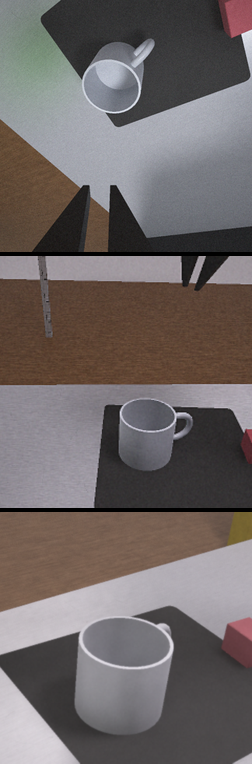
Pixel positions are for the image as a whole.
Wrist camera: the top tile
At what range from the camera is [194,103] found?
37.4cm

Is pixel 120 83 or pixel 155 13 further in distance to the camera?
pixel 120 83

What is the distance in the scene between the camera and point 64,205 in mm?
2177

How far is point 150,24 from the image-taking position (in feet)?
0.98

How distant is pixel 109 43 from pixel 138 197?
437 mm

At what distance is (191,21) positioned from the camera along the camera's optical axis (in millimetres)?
291

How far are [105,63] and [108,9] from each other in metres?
0.08

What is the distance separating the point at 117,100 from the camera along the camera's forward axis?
1.111 feet

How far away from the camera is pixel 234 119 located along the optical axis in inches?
15.17

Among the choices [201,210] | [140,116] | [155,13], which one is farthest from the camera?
[201,210]

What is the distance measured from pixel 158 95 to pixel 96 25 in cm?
15.8

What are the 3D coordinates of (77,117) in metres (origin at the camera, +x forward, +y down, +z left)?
(0.429, -0.018, 0.106)

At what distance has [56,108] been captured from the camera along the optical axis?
42.0 centimetres

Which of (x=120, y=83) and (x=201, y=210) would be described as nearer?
(x=120, y=83)

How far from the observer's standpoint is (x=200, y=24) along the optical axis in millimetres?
293

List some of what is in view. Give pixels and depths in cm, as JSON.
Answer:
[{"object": "block", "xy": [240, 15], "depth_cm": 25.0}, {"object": "mug", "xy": [115, 78], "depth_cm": 35.5}]

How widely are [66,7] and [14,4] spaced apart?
0.277 ft

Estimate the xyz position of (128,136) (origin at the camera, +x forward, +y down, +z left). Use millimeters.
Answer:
(444, 23, -4)
